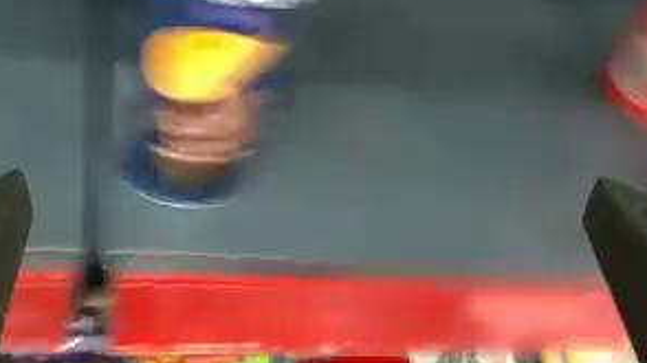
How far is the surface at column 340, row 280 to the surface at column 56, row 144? about 15.7cm
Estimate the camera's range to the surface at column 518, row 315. about 38.1cm
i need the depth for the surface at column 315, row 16 about 50.1cm
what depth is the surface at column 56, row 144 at about 35.3cm
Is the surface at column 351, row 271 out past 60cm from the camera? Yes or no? no
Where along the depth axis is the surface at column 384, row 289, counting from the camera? about 35.0cm
